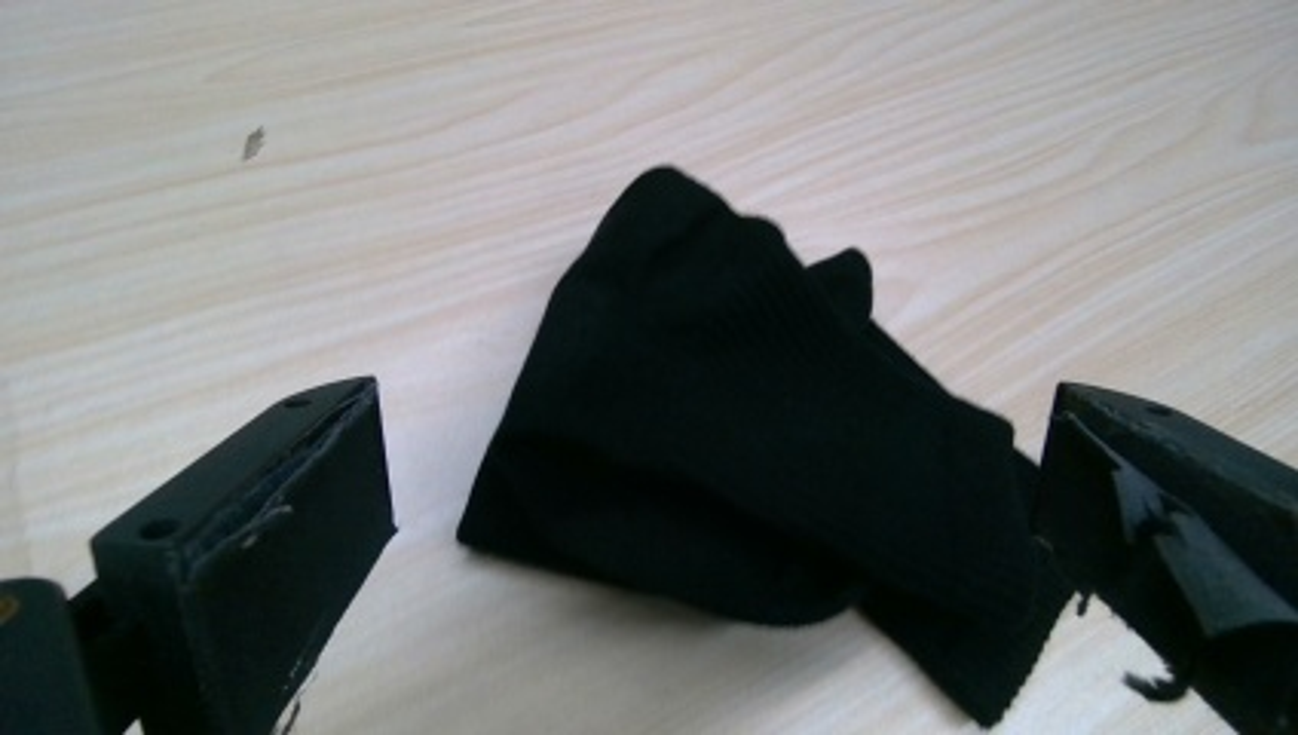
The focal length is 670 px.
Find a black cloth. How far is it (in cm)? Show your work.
Position in the image: (742, 467)
Edge pixels: (536, 343), (1041, 555)
Size in the image = √((1041 − 536)² + (555 − 343)²) = 548 px
Actual size ≈ 14.9 cm
Distance = focal length × actual size / size in the image = 670 × 14.9 / 548 = 18.2 cm
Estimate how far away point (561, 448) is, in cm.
16.9
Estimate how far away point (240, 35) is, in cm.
25.6
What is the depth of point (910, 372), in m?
0.209
